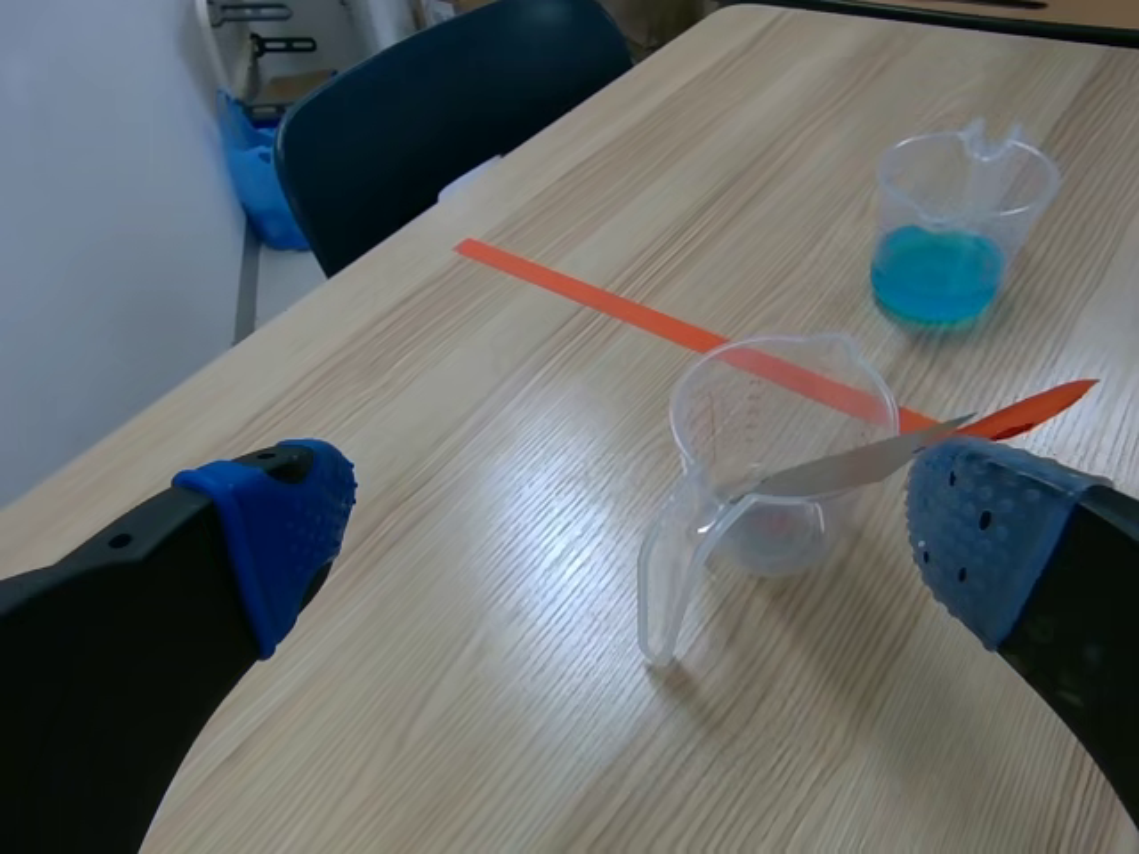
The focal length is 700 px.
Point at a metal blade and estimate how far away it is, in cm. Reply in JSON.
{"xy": [860, 467], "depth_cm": 26.1}
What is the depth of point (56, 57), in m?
1.118
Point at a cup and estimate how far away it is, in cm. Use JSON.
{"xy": [769, 404], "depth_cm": 35.2}
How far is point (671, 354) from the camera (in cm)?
44.9
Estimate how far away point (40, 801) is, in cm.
6.4
